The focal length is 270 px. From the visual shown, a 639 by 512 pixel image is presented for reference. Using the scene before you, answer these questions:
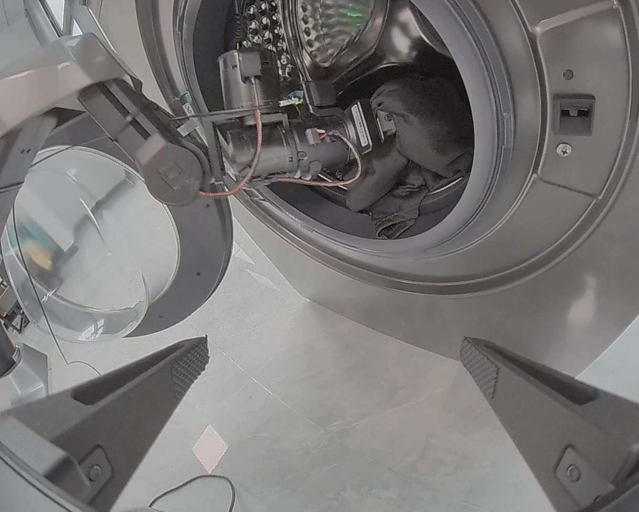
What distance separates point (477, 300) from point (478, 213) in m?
0.129

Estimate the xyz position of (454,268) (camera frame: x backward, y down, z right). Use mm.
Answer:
(-255, 16, 134)

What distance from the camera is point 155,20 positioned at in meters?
0.191

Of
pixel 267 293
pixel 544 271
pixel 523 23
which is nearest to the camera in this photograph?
pixel 523 23

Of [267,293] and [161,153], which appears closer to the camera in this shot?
[161,153]

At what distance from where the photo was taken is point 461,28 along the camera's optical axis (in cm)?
9.0

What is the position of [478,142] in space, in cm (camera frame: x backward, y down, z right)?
(-13.8, -6.5, 9.7)

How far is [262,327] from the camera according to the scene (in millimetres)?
725

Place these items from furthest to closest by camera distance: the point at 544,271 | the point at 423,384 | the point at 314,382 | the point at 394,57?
1. the point at 314,382
2. the point at 423,384
3. the point at 394,57
4. the point at 544,271

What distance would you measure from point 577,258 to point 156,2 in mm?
431

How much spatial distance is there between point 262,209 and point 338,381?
379mm

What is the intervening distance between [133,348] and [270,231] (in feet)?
2.830

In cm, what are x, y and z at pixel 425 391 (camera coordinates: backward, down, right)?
(-46.2, 25.3, 18.9)

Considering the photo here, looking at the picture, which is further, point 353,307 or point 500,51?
point 353,307

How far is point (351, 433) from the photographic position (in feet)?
1.545

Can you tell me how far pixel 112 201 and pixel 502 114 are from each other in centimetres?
41.9

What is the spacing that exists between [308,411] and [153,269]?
0.401 m

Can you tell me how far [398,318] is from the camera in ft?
1.457

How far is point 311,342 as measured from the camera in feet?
2.088

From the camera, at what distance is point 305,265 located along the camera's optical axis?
48.6 cm

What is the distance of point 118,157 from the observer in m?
0.290

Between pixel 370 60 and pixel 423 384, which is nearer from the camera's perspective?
pixel 370 60

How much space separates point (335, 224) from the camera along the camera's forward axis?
34.7cm
